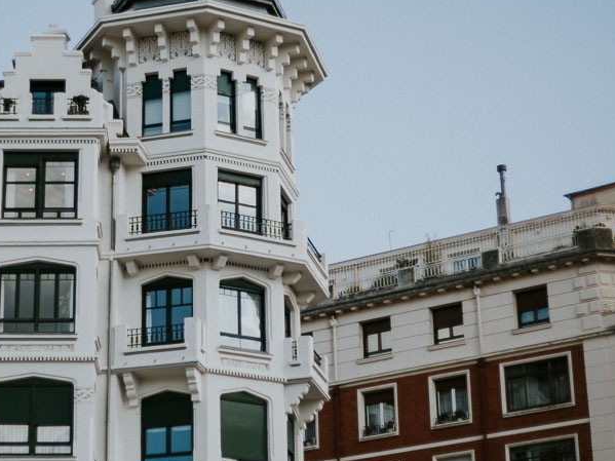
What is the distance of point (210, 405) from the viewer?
50.2m

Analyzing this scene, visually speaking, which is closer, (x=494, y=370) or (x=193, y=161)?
(x=193, y=161)

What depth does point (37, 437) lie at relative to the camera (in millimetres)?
48751

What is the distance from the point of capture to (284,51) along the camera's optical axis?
5595cm

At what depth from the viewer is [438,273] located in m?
73.2

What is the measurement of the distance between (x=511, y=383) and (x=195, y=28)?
925 inches

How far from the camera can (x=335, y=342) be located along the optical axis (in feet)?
243

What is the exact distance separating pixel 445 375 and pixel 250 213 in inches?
790

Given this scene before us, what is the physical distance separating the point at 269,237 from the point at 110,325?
5.87m

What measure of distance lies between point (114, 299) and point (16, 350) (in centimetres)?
384

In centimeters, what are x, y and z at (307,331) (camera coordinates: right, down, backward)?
(0, 458, -7513)

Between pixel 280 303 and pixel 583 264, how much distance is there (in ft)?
65.3

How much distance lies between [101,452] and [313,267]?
9.73 m

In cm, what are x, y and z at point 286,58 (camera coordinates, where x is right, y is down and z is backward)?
(-70, -587, -5608)

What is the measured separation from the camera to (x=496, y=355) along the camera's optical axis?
69.8 meters

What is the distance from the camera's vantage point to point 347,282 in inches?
2992

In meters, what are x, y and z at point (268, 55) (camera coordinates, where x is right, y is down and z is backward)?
(-1.32, -5.90, -55.63)

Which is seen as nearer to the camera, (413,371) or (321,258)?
(321,258)

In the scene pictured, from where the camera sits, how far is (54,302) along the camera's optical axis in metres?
50.3

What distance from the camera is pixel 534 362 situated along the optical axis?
226 feet

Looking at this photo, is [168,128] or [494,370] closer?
[168,128]
